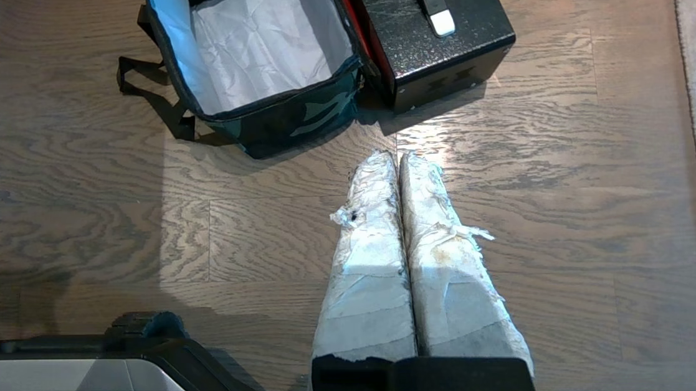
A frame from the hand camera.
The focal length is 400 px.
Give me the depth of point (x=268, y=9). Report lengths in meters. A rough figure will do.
0.66 m
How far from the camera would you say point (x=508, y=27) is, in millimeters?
494 mm
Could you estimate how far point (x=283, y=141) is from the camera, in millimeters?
600 mm
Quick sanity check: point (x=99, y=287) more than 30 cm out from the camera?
Yep
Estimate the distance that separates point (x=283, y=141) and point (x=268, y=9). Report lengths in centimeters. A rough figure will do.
24 cm
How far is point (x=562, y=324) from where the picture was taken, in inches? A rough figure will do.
22 in
